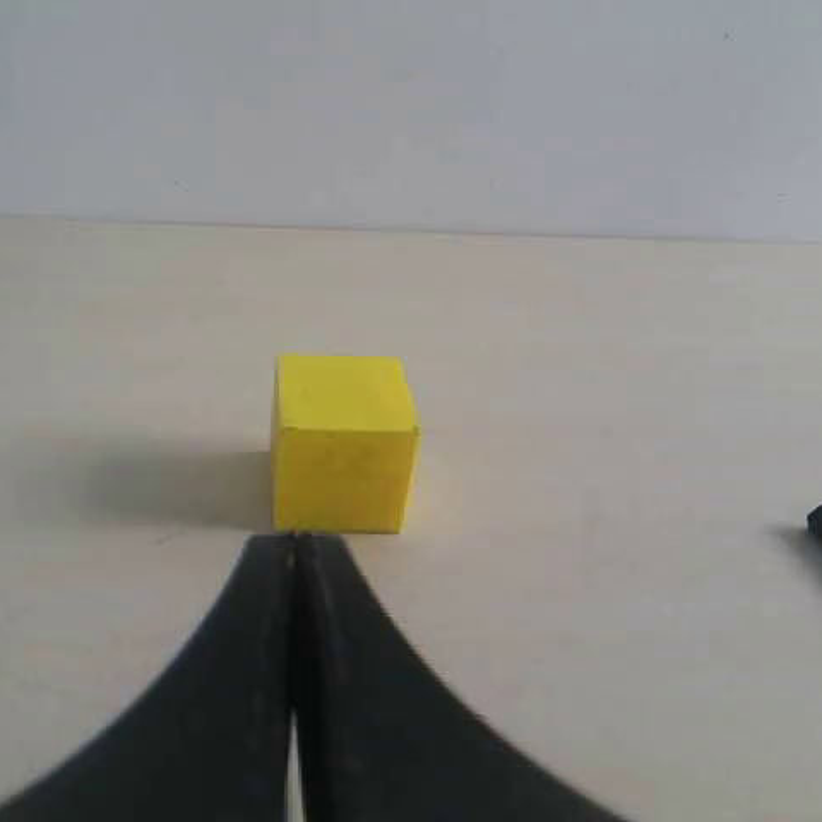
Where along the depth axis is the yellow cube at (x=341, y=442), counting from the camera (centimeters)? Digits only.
36
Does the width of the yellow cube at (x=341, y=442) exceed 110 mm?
No
